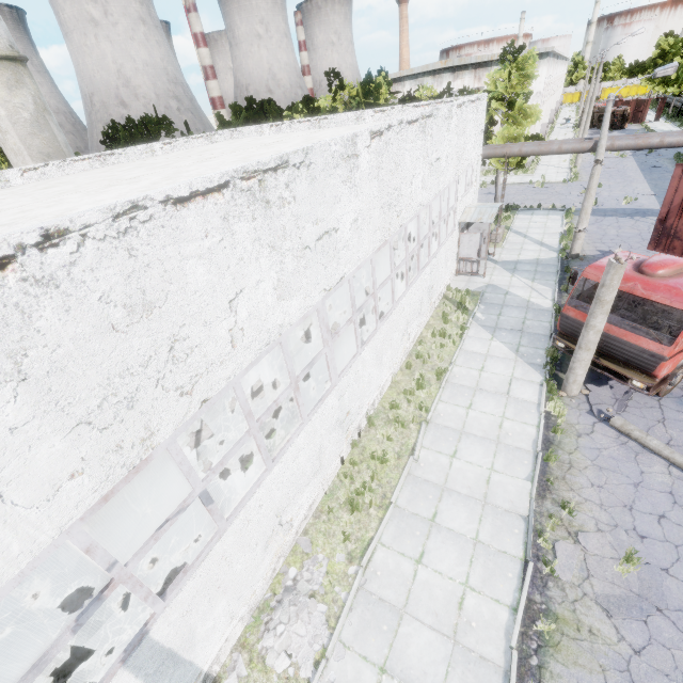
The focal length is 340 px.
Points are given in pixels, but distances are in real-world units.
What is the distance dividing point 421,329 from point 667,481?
28.8ft

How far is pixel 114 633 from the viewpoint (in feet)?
23.6

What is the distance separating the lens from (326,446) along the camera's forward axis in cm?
880

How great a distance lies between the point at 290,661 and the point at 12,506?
5.92 m

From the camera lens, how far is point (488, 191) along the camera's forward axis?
32.0 m

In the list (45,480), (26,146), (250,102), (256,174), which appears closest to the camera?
(45,480)

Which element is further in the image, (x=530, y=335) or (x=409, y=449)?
(x=530, y=335)

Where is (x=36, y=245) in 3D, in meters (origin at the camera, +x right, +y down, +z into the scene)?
(-2.70, -0.85, 3.03)

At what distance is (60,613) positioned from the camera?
25.0 feet

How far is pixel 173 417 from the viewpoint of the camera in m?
4.60

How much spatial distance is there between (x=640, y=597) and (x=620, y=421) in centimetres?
444

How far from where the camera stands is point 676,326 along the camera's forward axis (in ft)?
28.8

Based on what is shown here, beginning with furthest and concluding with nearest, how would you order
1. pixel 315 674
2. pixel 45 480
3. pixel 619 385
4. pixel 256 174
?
1. pixel 619 385
2. pixel 315 674
3. pixel 256 174
4. pixel 45 480

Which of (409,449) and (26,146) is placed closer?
(409,449)

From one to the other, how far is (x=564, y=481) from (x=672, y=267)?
624 cm

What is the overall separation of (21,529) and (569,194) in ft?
117

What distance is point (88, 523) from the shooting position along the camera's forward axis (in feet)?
30.6

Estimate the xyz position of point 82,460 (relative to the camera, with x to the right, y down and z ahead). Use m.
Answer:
(-2.80, 1.29, 3.69)

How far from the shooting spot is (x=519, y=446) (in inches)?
380

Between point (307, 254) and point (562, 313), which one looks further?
point (562, 313)

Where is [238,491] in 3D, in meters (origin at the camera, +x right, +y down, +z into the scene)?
(-2.87, 4.18, 9.53)

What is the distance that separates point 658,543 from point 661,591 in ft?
3.53

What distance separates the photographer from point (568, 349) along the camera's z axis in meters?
10.9
